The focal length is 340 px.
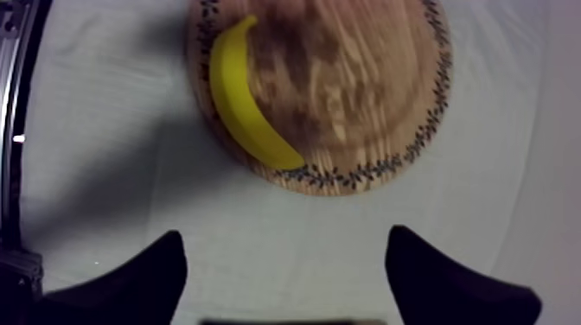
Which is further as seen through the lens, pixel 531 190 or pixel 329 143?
pixel 531 190

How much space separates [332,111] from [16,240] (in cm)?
36.4

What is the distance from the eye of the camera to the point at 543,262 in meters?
0.412

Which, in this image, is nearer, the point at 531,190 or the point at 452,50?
the point at 452,50

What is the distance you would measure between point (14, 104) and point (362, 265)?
42.3 cm

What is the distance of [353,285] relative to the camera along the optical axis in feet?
1.292

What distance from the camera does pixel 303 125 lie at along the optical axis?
0.328 m

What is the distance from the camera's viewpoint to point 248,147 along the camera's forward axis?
283mm

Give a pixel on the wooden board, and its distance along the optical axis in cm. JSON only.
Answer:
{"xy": [363, 87], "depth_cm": 34.1}

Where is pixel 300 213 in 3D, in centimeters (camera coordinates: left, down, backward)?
(0.0, 5.3, -34.9)

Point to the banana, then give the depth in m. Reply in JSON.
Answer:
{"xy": [243, 105], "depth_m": 0.267}

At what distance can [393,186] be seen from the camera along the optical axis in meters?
0.380

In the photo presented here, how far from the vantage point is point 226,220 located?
1.066 feet

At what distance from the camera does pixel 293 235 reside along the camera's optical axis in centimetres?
35.2

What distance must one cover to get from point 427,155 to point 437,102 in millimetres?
65

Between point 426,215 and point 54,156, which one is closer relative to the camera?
point 54,156

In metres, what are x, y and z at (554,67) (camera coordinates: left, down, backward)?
(-0.427, -0.161, -0.428)

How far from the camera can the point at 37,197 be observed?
0.255m

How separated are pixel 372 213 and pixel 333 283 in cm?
9.6
